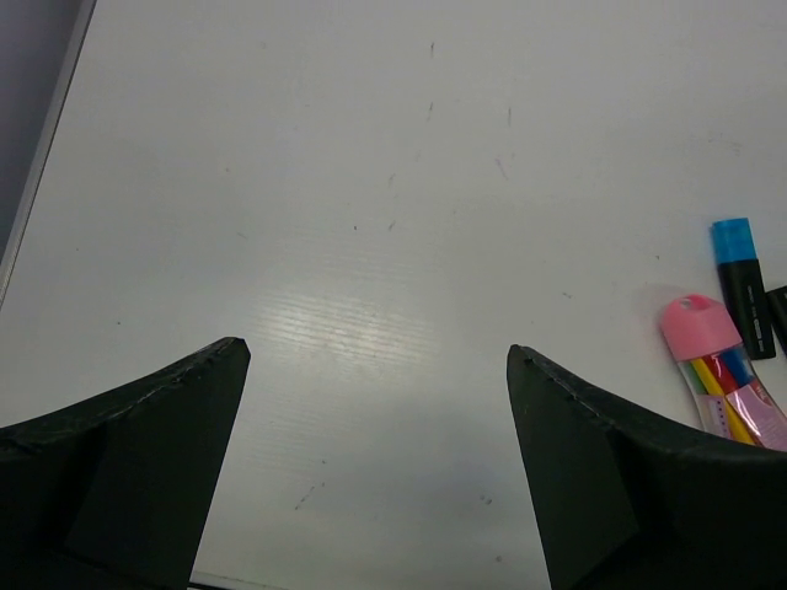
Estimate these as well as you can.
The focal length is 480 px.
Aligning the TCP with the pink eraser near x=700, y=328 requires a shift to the right.
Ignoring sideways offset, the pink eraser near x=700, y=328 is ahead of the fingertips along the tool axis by 108 millimeters.
